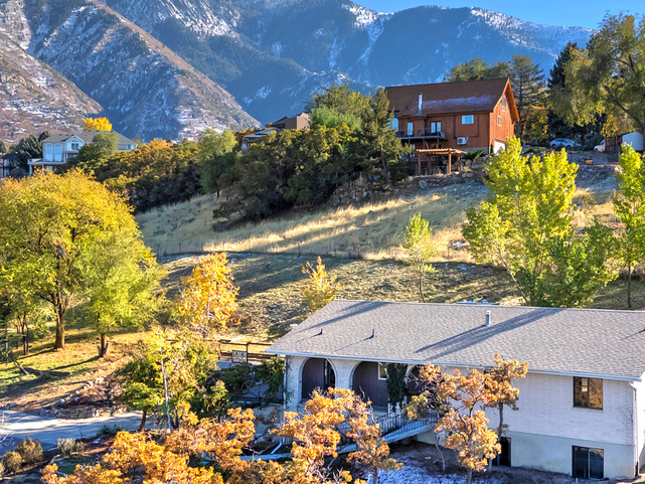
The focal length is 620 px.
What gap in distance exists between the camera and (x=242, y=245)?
185 ft

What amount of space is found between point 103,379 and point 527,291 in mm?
23528

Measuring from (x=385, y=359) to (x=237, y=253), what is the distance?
3374 cm

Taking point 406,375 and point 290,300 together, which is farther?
point 290,300

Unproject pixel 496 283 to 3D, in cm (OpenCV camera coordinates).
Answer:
(1164, 275, 4030)

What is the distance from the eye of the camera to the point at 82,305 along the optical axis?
142 ft

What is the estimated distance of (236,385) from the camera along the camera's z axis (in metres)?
27.6

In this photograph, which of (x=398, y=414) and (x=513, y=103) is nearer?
(x=398, y=414)

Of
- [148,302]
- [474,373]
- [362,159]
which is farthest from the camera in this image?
[362,159]

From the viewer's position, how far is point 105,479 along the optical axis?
54.8 feet

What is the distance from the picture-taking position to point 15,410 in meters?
32.6

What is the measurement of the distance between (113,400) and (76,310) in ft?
39.9

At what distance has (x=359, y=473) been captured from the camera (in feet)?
70.2

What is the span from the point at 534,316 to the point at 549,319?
70 centimetres

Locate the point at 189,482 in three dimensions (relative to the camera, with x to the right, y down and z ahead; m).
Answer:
(-3.40, 6.19, 15.75)

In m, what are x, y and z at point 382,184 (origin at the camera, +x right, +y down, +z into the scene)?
(6.13, -5.73, 62.07)

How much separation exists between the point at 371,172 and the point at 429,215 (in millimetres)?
10839

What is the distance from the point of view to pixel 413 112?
7035 cm

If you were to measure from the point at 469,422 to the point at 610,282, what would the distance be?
24729 millimetres

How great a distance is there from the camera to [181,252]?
2350 inches

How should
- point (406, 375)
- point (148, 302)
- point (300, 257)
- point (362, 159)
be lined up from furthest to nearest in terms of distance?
1. point (362, 159)
2. point (300, 257)
3. point (148, 302)
4. point (406, 375)

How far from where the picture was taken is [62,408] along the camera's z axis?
32.2 metres
